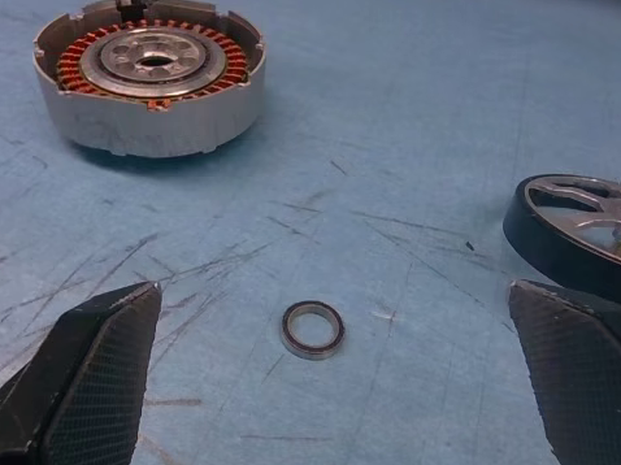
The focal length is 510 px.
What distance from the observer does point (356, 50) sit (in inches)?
12.49

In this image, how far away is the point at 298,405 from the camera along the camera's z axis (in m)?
0.155

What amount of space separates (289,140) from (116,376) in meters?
0.183

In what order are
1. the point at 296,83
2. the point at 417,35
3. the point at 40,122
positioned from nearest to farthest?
the point at 40,122, the point at 296,83, the point at 417,35

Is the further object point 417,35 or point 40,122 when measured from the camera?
point 417,35

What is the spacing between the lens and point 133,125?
20.1 centimetres

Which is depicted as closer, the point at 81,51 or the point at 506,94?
the point at 81,51

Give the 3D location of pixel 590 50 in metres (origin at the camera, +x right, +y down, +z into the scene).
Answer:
(0.187, -0.122, 0.354)

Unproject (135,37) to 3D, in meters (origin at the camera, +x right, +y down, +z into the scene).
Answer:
(-0.083, -0.092, 0.237)

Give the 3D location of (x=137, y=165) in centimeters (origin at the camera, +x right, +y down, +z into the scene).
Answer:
(-7.5, -2.9, 21.9)

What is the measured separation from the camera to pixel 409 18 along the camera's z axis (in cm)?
35.8

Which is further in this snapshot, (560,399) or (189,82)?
(189,82)

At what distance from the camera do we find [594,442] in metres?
0.077

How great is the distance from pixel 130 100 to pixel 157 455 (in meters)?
0.138

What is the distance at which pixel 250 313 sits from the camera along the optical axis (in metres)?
0.175

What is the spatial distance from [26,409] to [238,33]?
0.223 meters

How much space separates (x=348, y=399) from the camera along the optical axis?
0.159m

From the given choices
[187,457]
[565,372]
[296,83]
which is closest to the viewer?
[565,372]

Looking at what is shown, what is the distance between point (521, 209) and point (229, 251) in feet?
0.358

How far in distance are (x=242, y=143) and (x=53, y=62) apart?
92 mm

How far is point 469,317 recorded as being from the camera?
0.616 ft

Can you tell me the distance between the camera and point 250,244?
197 mm

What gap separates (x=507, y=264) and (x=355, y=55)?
0.167 meters
